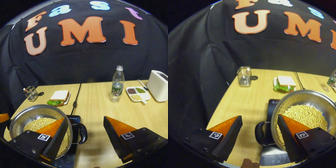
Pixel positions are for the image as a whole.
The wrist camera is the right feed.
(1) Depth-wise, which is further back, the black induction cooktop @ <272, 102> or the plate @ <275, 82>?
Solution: The plate.
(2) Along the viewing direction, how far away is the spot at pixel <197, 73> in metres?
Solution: 0.552 metres.
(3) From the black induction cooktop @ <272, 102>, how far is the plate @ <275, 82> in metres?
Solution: 0.214 metres.
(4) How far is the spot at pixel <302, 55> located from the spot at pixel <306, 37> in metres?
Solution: 0.197 metres.
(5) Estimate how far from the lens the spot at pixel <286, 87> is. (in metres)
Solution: 0.399 metres.
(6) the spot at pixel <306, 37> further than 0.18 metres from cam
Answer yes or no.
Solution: Yes.
